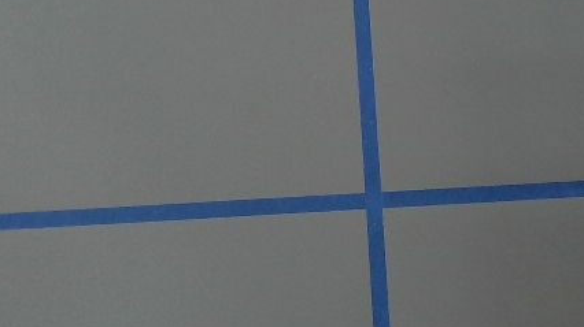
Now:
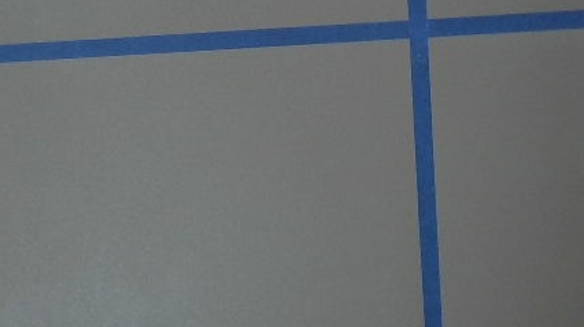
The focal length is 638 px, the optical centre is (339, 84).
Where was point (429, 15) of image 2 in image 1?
[383, 189]
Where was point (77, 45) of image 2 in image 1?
[66, 215]
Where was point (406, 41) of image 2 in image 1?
[363, 211]
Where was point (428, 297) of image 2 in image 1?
out of view
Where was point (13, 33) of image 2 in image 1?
[8, 203]
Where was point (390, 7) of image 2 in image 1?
[348, 181]
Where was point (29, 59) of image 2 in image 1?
[20, 227]
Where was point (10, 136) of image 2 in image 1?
out of view
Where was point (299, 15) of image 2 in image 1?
[269, 188]
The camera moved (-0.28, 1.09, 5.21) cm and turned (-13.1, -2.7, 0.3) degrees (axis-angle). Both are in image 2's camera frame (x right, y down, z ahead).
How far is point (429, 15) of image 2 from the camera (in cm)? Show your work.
Match in image 1: (383, 189)
Lens distortion: small
With the camera's turn undone = (383, 189) rotated by (13.1, 2.7, -0.3) degrees = (413, 42)
Disparity in y = 42 - 15 = 27 px
Pixels from centre = 42 - 84 = -42 px
Depth = (focal length * move down - pixels from centre * move ahead) / disparity = (638 * 1.09 - (-42) * 5.21) / 27 = (695.42 - (-218.82)) / 27 = 914.24 / 27 = 33.9 cm
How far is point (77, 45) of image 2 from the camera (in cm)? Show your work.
Match in image 1: (66, 215)
Lens distortion: small
With the camera's turn undone = (66, 215) rotated by (13.1, 2.7, -0.3) degrees = (106, 68)
Disparity in x = 106 - 77 = 29 px
Pixels from centre = 106 - 339 = -233 px
Depth = (focal length * move right - pixels from centre * move ahead) / disparity = (638 * (-0.28) - (-233) * 5.21) / 29 = (-178.64 - (-1213.93)) / 29 = 1035.29 / 29 = 35.7 cm
